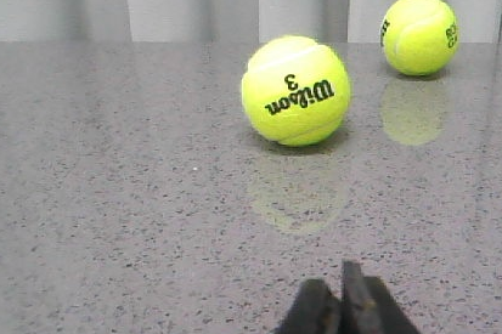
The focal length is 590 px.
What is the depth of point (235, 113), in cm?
45.7
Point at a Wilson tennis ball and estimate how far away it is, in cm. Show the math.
Location: (295, 91)
Edges: (241, 91), (350, 91)
Size in pixels = 350 − 241 = 109 px
True size ≈ 6.9 cm
Distance from the camera = focal length × true size / size in pixels = 590 × 6.9 / 109 = 37.3 cm
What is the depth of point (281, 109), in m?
0.363
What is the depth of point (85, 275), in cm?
26.6
